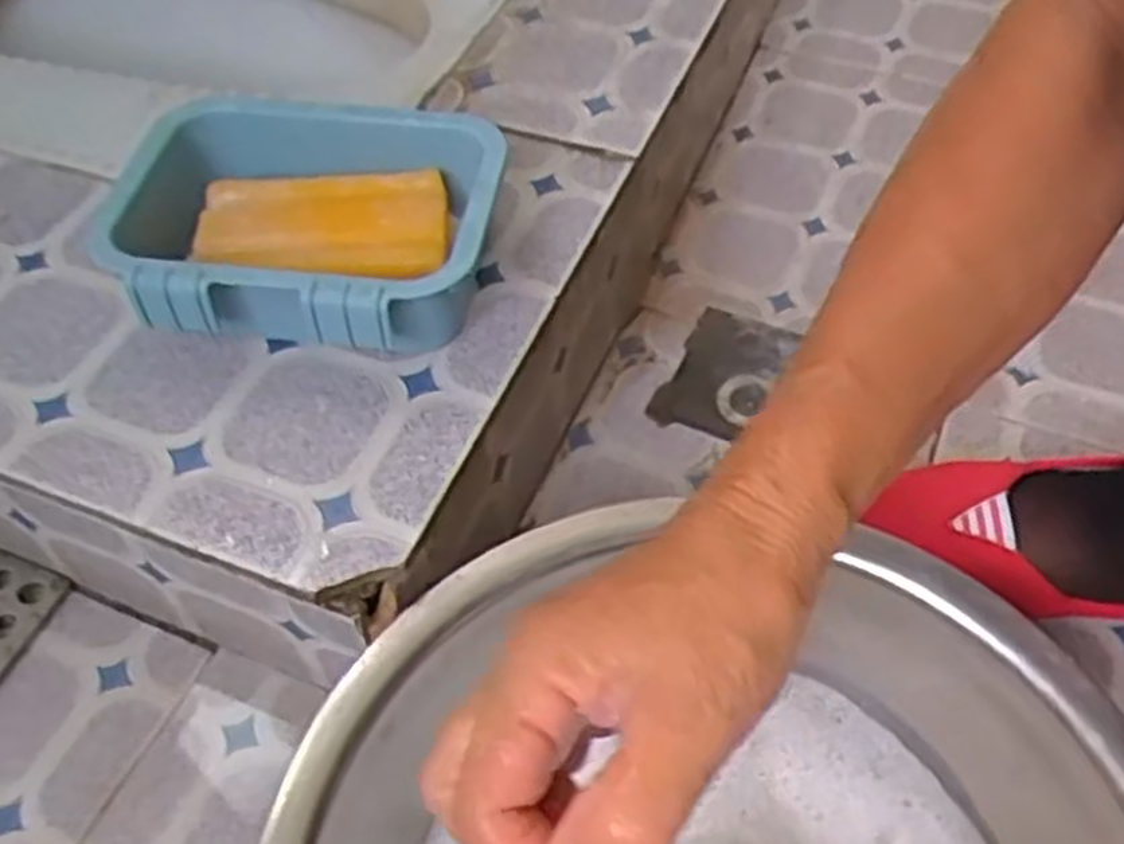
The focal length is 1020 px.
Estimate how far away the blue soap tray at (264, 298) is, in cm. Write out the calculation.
Opposite edges: (104, 201), (485, 243)
True size ~ 18.7 cm
Size in pixels = sqrt((485 - 104)**2 + (243 - 201)**2) = 383 px
Depth = focal length * true size / size in pixels = 1020 * 18.7 / 383 = 49.8 cm
